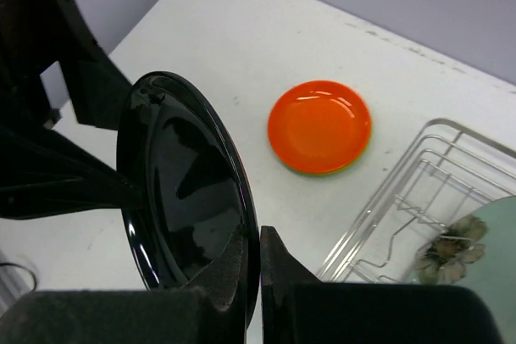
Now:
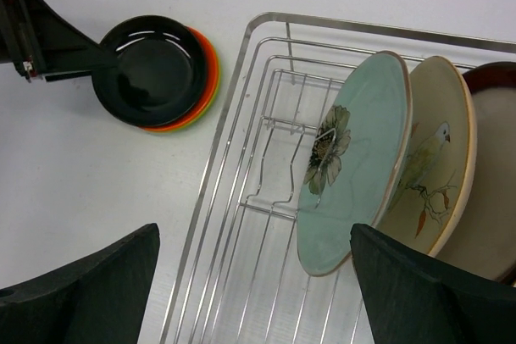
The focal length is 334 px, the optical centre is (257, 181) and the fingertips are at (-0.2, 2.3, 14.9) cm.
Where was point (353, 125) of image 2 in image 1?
[490, 243]
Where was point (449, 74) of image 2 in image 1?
out of view
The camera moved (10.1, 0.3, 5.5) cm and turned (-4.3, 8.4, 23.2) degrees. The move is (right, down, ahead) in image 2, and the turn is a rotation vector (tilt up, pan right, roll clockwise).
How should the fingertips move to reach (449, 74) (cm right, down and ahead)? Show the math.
Match in image 1: out of view, so can't triangulate
Estimated depth ~ 23.0 cm
Right of the camera ~ 13.4 cm
Down from the camera ~ -7.5 cm
Offset = (right, down, depth) - fingertips = (13.4, -7.5, 23.0) - (-0.2, 2.3, 14.9) = (13.6, -9.8, 8.1) cm
Between the fingers? no
